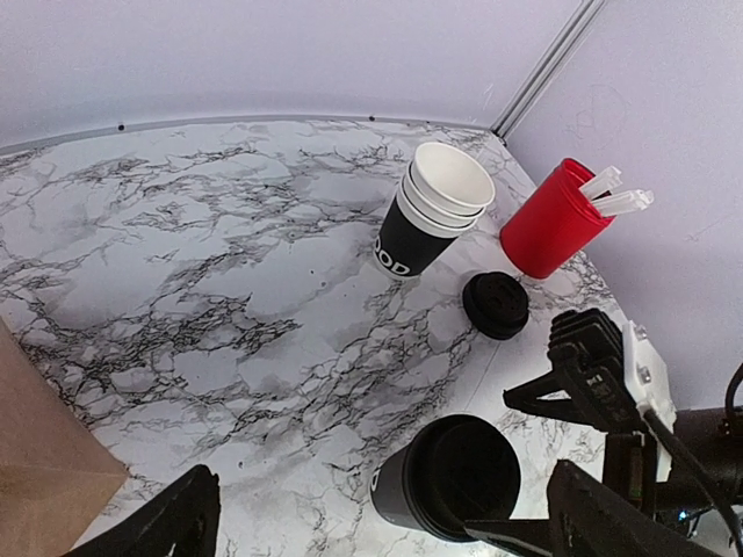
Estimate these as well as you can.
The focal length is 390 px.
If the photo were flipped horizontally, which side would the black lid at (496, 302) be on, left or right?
left

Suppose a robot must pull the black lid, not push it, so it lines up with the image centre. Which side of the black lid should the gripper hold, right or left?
left

